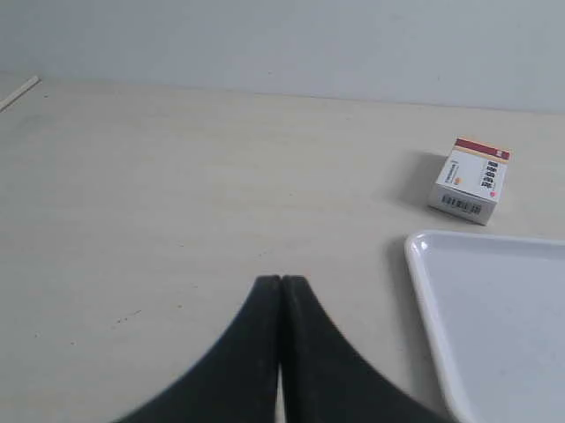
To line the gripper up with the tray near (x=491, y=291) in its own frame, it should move 172 mm to the right and 132 mm down.
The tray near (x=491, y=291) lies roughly 301 mm from the fingertips.
